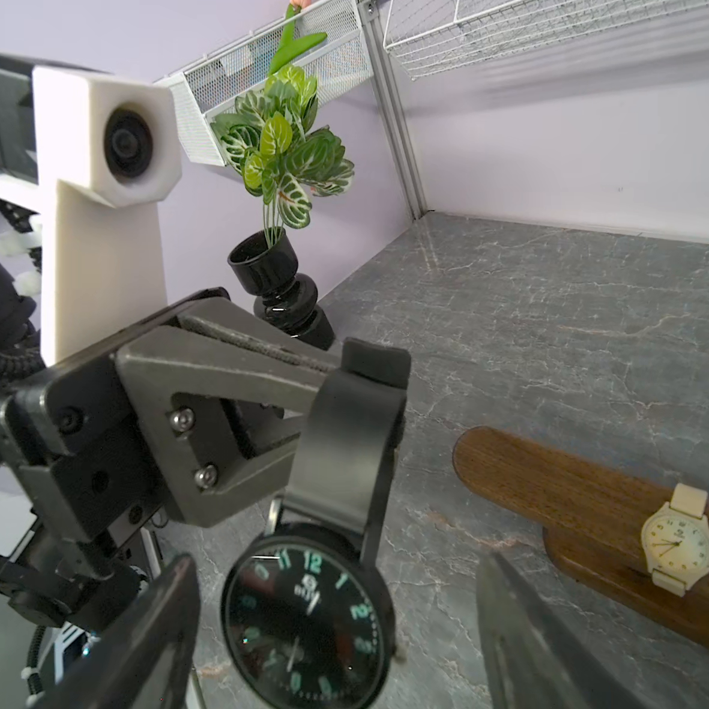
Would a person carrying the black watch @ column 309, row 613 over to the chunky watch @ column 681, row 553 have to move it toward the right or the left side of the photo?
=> right
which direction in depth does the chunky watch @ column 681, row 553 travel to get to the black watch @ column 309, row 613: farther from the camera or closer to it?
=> closer
